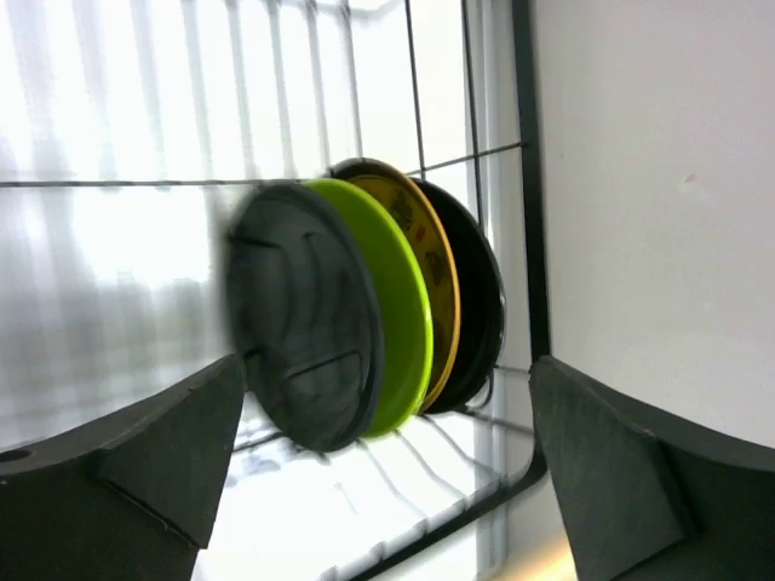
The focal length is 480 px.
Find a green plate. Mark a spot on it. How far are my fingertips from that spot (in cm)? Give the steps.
Where the fingertips would meet: at (387, 365), depth ≈ 14.9 cm
Green plate: at (402, 293), depth ≈ 22.8 cm
Forward = object depth − fingertip depth = 22.8 − 14.9 = 7.9 cm
Right of the fingertips ≈ 0.6 cm
Down from the fingertips ≈ -2.3 cm
Distance = √(forward² + right² + down²) = √(7.9² + 0.6² + (-2.3)²) = 8.2 cm
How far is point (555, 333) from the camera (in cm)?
47.7
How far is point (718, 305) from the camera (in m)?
0.347
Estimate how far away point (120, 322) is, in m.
0.287
